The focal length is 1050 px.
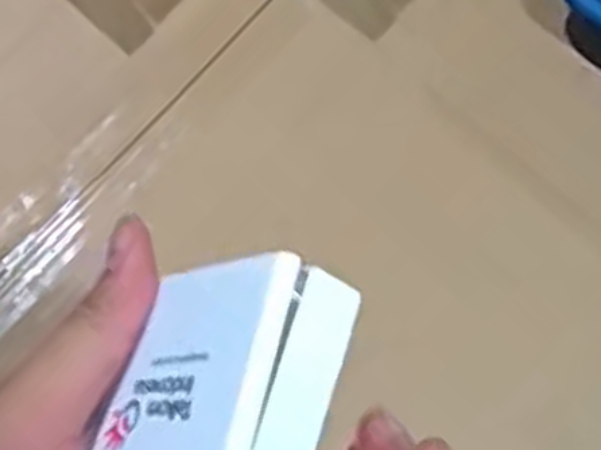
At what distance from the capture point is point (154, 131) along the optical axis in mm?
514

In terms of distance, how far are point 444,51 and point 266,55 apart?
95 mm

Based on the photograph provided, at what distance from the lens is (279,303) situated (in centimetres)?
25.7

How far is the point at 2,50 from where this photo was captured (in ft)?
1.698

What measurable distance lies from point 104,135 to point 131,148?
1.5 centimetres

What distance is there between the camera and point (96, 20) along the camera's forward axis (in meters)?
0.521

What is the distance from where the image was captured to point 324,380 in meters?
0.261

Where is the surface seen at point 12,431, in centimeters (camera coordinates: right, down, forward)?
(-7.6, 5.5, 27.7)

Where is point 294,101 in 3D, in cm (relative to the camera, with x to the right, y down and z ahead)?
(-0.3, -6.4, 53.7)

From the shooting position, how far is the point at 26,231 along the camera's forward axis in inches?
19.44

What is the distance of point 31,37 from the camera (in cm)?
51.9

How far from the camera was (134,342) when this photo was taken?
295mm

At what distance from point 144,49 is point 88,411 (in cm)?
27.1

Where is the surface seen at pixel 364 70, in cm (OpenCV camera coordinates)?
(3.3, -8.0, 54.3)

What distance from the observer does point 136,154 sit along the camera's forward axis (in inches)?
20.12

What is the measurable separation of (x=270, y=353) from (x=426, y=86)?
33.0 cm
